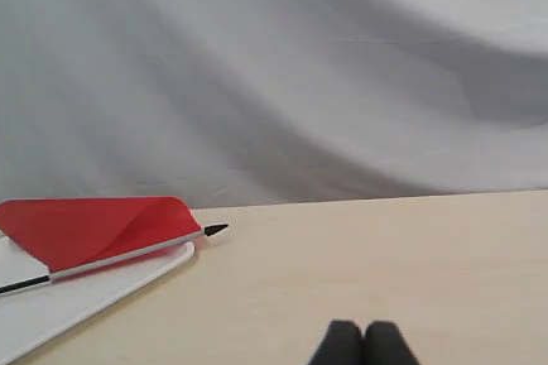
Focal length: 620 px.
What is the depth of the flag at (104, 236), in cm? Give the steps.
Real size ~ 18.1 cm
Endpoints: (11, 239), (200, 234)
Apparent size = sqrt((200 - 11)**2 + (239 - 234)**2) = 189 px
Distance = focal length * real size / apparent size = 620 * 18.1 / 189 = 59.4 cm
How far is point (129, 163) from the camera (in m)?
1.16
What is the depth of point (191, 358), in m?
0.46
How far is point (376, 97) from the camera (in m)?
1.16
